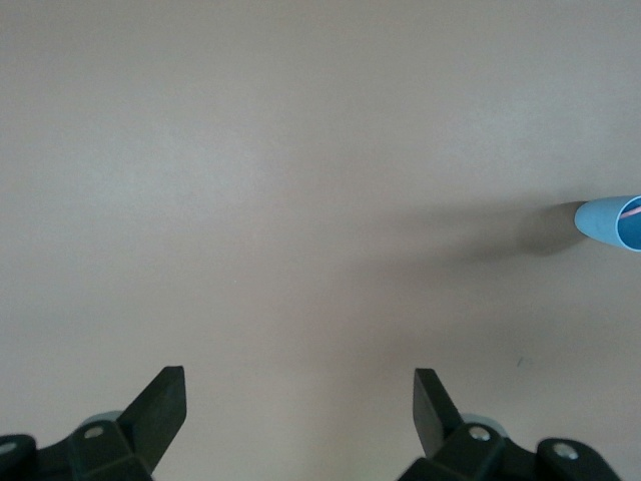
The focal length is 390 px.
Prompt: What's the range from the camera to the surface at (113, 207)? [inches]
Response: Around 23.6 inches.

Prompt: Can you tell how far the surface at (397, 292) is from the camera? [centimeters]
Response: Around 63.1 centimeters.

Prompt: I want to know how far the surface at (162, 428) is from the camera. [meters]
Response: Around 0.132 meters.

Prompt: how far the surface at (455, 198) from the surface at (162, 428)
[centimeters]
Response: Around 56.2 centimeters.

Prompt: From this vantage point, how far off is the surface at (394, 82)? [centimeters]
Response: Around 58.2 centimeters.

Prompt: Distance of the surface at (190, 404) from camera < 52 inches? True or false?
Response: True.

